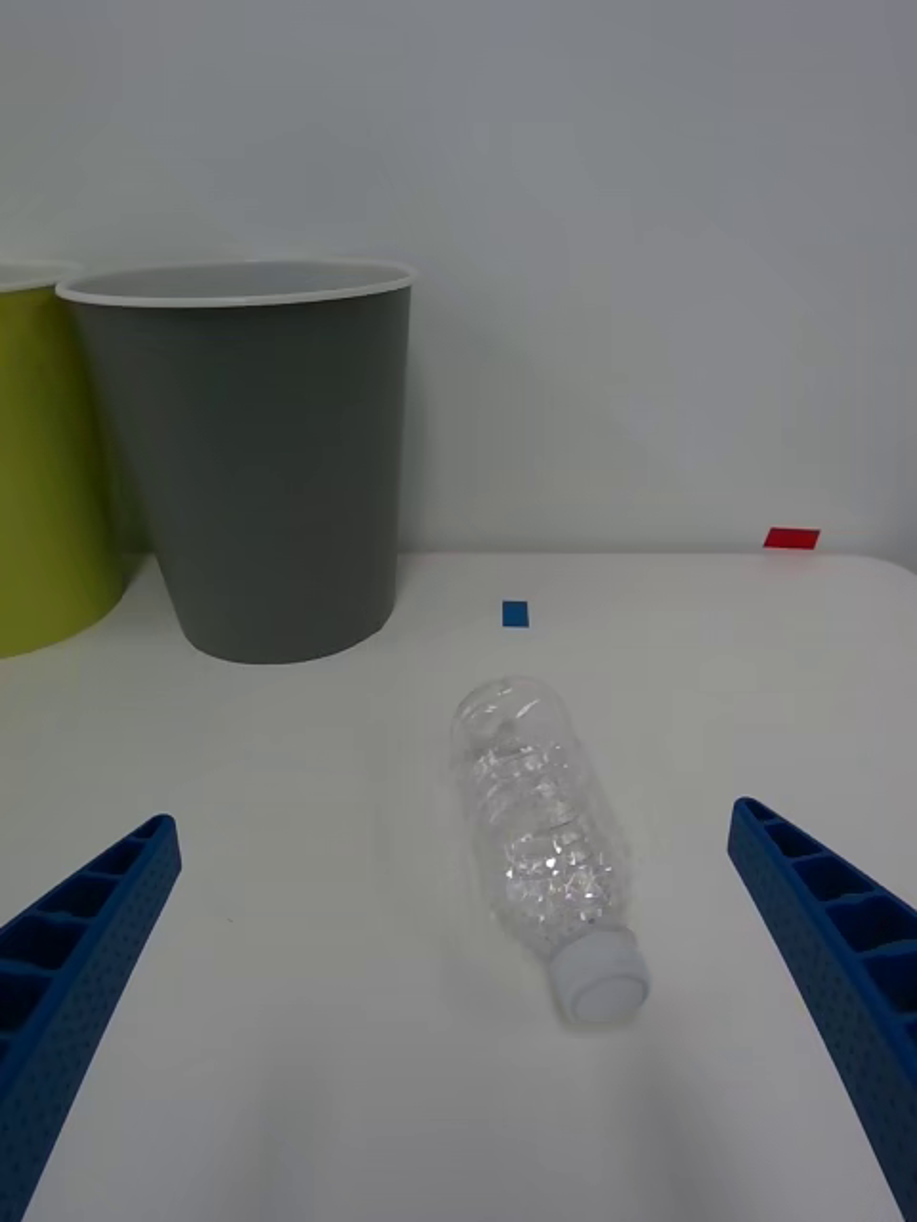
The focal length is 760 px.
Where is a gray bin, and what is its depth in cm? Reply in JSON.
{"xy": [262, 447], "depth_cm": 41.2}
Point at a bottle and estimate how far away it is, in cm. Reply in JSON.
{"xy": [577, 884], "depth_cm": 29.0}
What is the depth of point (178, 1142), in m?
0.25
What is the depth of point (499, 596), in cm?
57.8
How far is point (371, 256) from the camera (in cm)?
53.3
